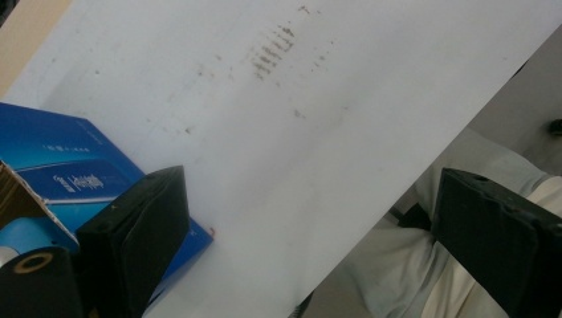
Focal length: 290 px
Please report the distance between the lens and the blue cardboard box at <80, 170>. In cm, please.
29.0 cm
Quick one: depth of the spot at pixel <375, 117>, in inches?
13.7 in
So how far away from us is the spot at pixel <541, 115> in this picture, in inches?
33.3 in
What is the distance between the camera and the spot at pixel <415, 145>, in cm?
34.2 cm
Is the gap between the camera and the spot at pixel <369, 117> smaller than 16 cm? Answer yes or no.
No
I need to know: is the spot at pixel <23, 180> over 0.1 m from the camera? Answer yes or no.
Yes
